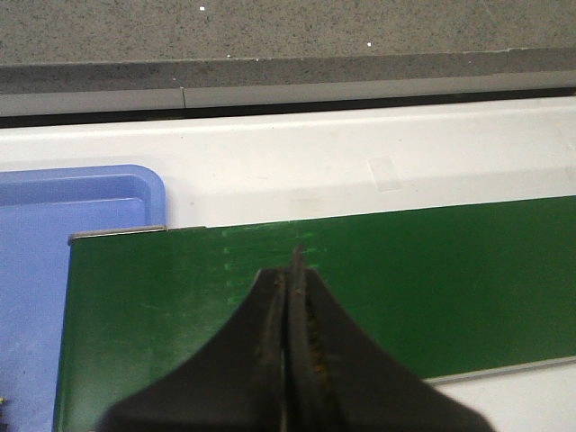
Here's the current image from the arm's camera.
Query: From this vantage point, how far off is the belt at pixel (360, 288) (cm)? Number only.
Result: 37.9
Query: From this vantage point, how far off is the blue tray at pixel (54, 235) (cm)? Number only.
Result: 43.5
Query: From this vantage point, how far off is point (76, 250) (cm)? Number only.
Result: 36.4
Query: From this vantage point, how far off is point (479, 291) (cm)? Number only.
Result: 38.5
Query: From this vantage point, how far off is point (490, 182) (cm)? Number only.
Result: 53.0
